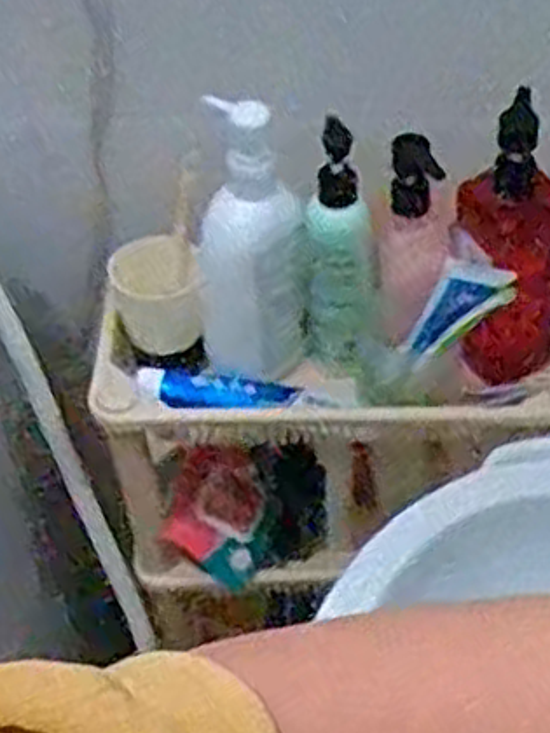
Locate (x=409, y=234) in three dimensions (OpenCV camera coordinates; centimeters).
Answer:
(10.3, -10.1, 86.9)

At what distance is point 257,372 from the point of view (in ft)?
3.199

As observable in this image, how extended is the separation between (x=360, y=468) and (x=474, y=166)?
0.988 feet

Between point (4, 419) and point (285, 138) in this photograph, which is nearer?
point (285, 138)

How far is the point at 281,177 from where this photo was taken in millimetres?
851

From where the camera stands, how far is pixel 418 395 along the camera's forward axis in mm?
884

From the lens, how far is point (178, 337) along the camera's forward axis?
0.952m

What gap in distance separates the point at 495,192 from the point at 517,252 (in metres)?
0.059

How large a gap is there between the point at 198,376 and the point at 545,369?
282mm

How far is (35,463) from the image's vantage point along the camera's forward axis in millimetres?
981

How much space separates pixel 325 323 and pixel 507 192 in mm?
189

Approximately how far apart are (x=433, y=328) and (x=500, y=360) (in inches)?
5.05

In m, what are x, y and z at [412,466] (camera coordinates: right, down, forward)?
(0.121, 0.088, 0.989)

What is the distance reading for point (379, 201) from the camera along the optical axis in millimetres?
863

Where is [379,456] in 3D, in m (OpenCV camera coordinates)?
(0.091, 0.078, 0.986)

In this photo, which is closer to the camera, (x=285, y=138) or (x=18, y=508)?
(x=285, y=138)

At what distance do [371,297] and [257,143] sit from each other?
15.6cm

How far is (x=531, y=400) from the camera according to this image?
0.881 metres

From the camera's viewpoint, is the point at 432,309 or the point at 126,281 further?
the point at 126,281

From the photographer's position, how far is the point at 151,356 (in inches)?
37.87

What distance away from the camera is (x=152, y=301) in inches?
36.36
